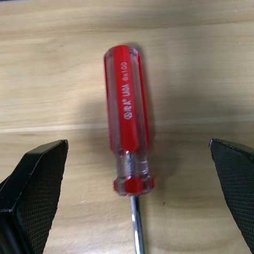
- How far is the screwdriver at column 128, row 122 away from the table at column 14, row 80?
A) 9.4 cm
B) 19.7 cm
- A
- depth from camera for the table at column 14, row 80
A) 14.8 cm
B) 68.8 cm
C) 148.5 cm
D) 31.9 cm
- A
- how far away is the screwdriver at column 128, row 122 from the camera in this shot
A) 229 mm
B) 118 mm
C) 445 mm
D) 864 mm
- B
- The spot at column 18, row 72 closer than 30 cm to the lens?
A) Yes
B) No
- A
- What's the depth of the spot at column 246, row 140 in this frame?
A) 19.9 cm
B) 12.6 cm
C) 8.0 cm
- B
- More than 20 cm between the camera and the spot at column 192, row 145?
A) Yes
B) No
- B
